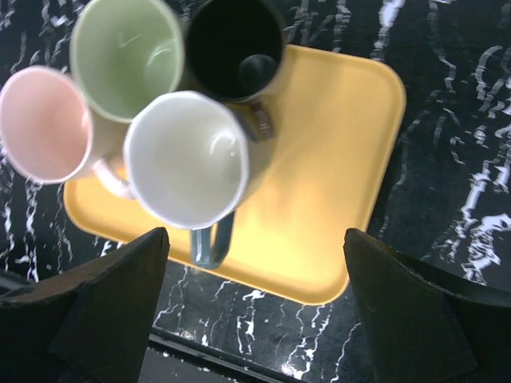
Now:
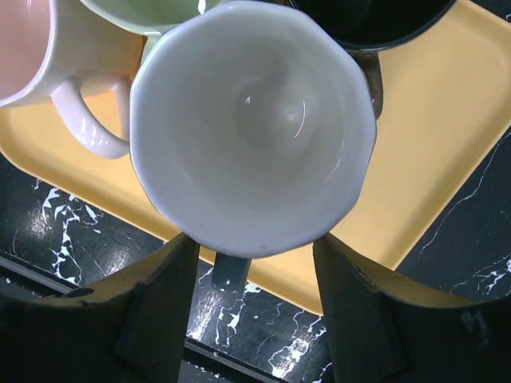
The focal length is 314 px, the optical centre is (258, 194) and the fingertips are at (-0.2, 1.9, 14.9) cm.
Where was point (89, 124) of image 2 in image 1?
[116, 181]
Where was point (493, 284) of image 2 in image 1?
[452, 252]
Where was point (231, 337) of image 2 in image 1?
[252, 343]
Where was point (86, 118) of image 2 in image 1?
[114, 177]
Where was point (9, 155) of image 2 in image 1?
[77, 221]
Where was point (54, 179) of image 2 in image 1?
[106, 233]
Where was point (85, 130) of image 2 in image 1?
[115, 186]
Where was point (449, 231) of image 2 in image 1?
[399, 212]
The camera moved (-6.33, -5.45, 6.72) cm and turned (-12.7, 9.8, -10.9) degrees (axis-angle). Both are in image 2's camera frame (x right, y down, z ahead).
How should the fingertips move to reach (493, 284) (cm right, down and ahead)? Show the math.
Same point in image 1: (452, 252)
Lens distortion: small
Corrected for the turn = (452, 252) rotated by (12.7, -9.8, 10.9) degrees = (374, 207)
Parallax in x = 374 − 493 = -119 px
Pixels from centre = 374 − 258 = 116 px
Depth = (focal length × move right − pixels from centre × move ahead) ÷ parallax = (314 × (-6.33) − 116 × 6.72) ÷ (-119) = (-1987.62 − 779.52) ÷ (-119) = -2767.14 ÷ (-119) = 23.3 cm
Right of the camera ≈ 17.7 cm
Down from the camera ≈ 6.8 cm
From the fingertips = (right, down, depth) − fingertips = (17.7, 6.8, 23.3) − (-0.2, 1.9, 14.9) = (17.9, 4.9, 8.4) cm
Between the fingers? no
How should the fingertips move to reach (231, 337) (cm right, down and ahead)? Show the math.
Same point in image 1: (252, 343)
Lens distortion: small
Corrected for the turn = (252, 343) rotated by (12.7, -9.8, 10.9) degrees = (180, 259)
Parallax in y = 259 − 337 = -78 px
Pixels from centre = 259 − 194 = 65 px
Depth = (focal length × move down − pixels from centre × move ahead) ÷ parallax = (314 × (-5.45) − 65 × 6.72) ÷ (-78) = (-1711.3 − 436.8) ÷ (-78) = -2148.1 ÷ (-78) = 27.5 cm
Right of the camera = (x − centre x) × depth ÷ focal length = (231 − 258) × 27.5 ÷ 314 = -2.4 cm
Down from the camera = (y − centre y) × depth ÷ focal length = (337 − 194) × 27.5 ÷ 314 = 12.5 cm
From the fingertips = (right, down, depth) − fingertips = (-2.4, 12.5, 27.5) − (-0.2, 1.9, 14.9) = (-2.2, 10.6, 12.6) cm
Between the fingers? no
